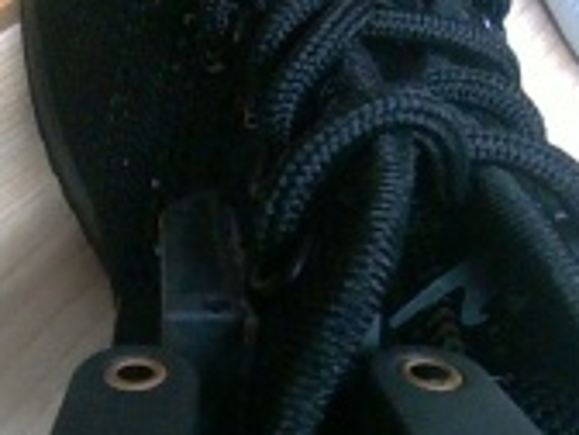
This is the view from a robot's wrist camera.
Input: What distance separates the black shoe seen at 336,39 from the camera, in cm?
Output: About 9.9 cm.
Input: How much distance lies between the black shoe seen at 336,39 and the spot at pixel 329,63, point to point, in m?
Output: About 0.003 m.
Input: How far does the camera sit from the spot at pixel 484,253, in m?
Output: Around 0.097 m.
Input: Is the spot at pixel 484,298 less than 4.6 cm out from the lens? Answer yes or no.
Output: no
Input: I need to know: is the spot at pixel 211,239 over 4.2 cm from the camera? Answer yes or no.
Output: yes
